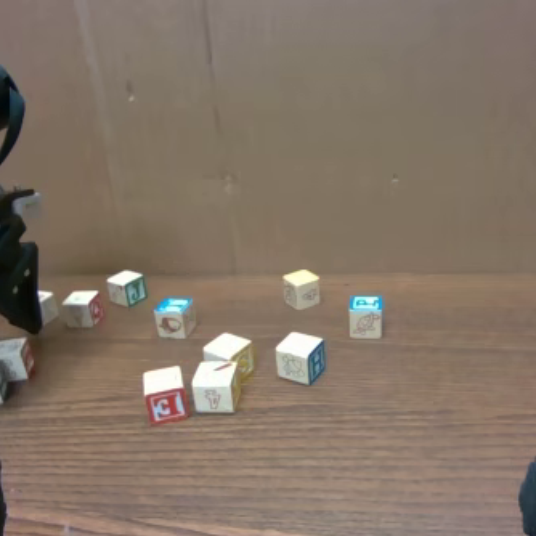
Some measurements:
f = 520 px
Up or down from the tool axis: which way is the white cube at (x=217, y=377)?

In the gripper frame, pointing straight at the white cube at (x=217, y=377) requires the gripper to move down.

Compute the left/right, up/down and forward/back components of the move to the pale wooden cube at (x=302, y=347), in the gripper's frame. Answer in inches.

Move 0.8 in to the right, 6.1 in down and 11.9 in forward.

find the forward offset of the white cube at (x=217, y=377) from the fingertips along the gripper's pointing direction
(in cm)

About 26.5 cm along the axis.

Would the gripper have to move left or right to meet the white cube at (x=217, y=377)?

Left, judging by the image.

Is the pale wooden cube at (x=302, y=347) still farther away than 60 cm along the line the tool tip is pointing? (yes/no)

No.

